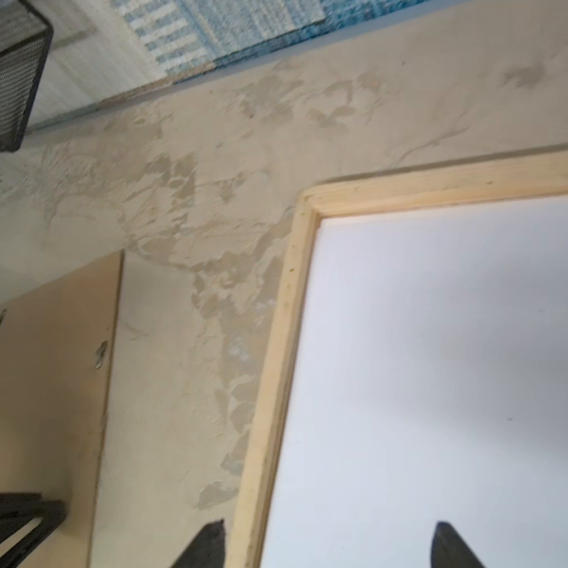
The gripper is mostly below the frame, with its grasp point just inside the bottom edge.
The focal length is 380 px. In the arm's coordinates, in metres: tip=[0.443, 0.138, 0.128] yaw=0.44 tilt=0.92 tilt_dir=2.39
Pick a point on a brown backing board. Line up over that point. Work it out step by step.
Brown backing board: pixel (19, 439)
Where the gripper would land: (420, 519)
Offset right in the image ≈ -0.359 m
Offset up in the image ≈ 0.054 m
Image right, in the arm's axes = (cos(yaw), sin(yaw)) = (cos(0.44), sin(0.44)) = (0.905, 0.426)
Image up, in the arm's axes = (-sin(yaw), cos(yaw)) = (-0.426, 0.905)
Move = offset right · image right + offset up · image up = -0.359 · (0.905, 0.426) + 0.054 · (-0.426, 0.905) = (-0.348, -0.104) m
Goal = tip + move = (0.443, 0.138) + (-0.348, -0.104) = (0.095, 0.034) m
Distance to move = √((-0.348)² + (-0.104)²) = 0.363 m
Lined up to begin with (within 0.02 m)? 0.363 ≥ 0.02, so no
